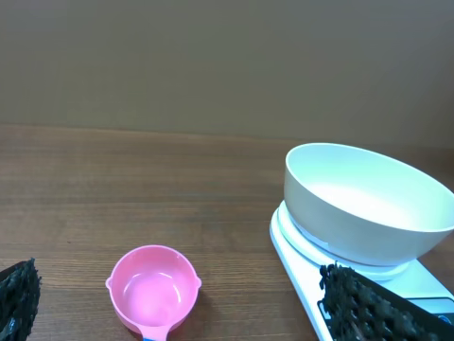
Laterally, the white bowl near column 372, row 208 lies away from the gripper tips by 0.223 meters to the right.
Of the pink scoop and the white scale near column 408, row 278, the one the claw is nearest to is the pink scoop.
Depth-wise, along the approach, the white bowl lies in front of the fingers by 0.242 meters.
